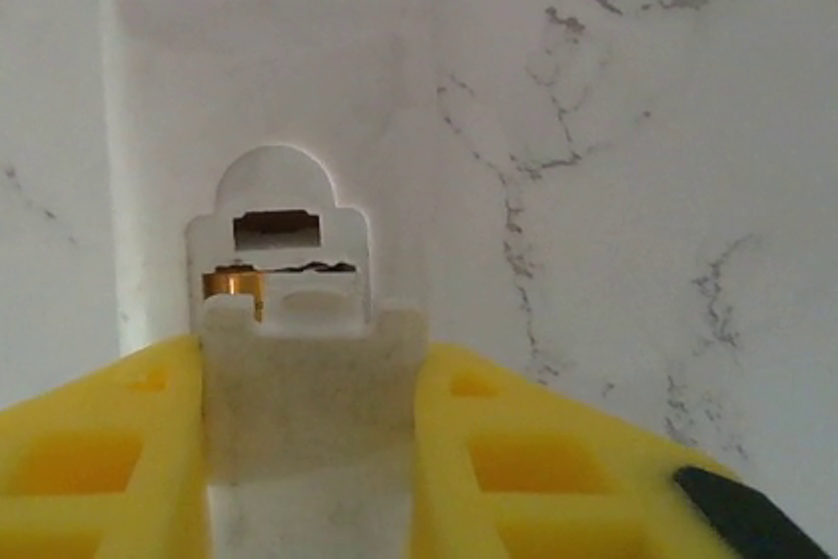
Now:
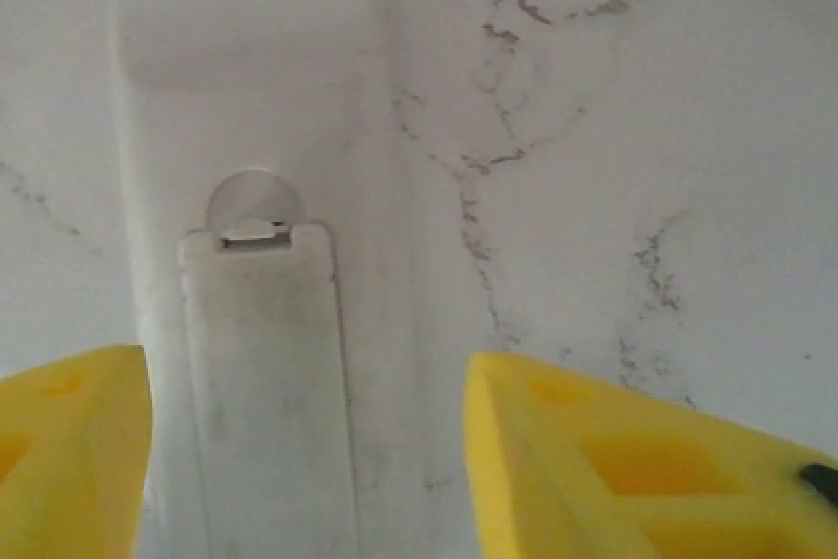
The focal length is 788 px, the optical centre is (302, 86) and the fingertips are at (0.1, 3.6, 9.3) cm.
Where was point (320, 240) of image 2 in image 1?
[353, 233]
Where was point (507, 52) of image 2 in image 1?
[571, 43]
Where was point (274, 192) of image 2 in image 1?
[298, 174]
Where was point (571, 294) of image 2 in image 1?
[620, 322]
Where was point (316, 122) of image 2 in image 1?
[355, 96]
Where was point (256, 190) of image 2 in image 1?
[276, 170]
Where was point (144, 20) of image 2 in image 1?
out of view
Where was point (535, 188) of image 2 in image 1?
[589, 199]
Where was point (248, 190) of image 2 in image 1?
[267, 170]
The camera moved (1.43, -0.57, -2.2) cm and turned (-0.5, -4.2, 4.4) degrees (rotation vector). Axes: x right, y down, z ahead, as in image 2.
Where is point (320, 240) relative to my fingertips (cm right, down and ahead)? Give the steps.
In image 1: (353, 233)
Lens distortion: small
Corrected for the turn = (353, 233) rotated by (0.5, 4.2, -4.4) degrees = (422, 220)
Disparity in x = 422 − 320 = 102 px
Pixels from centre = 422 − 302 = 120 px
Depth = (focal length × move right − pixels from centre × move ahead) / disparity = (788 × 1.43 − 120 × (-2.2)) / 102 = (1126.84 − (-264)) / 102 = 1390.84 / 102 = 13.6 cm
Right of the camera = (x − centre x) × depth / focal length = (320 − 302) × 13.6 / 788 = 0.3 cm
Down from the camera = (y − centre y) × depth / focal length = (240 − 86) × 13.6 / 788 = 2.7 cm
Offset = (right, down, depth) − fingertips = (0.3, 2.7, 13.6) − (0.1, 3.6, 9.3) = (0.2, -0.9, 4.3) cm
Between the fingers? no
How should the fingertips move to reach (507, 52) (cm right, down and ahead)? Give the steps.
In image 1: (571, 43)
Lens distortion: small
Corrected for the turn = (571, 43) rotated by (0.5, 4.2, -4.4) degrees = (633, 11)
Disparity in x = 633 − 507 = 126 px
Pixels from centre = 633 − 302 = 331 px
Depth = (focal length × move right − pixels from centre × move ahead) / disparity = (788 × 1.43 − 331 × (-2.2)) / 126 = (1126.84 − (-728.2)) / 126 = 1855.04 / 126 = 14.7 cm
Right of the camera = (x − centre x) × depth / focal length = (507 − 302) × 14.7 / 788 = 3.8 cm
Down from the camera = (y − centre y) × depth / focal length = (52 − 86) × 14.7 / 788 = -0.6 cm
Offset = (right, down, depth) − fingertips = (3.8, -0.6, 14.7) − (0.1, 3.6, 9.3) = (3.7, -4.2, 5.4) cm
Between the fingers? no
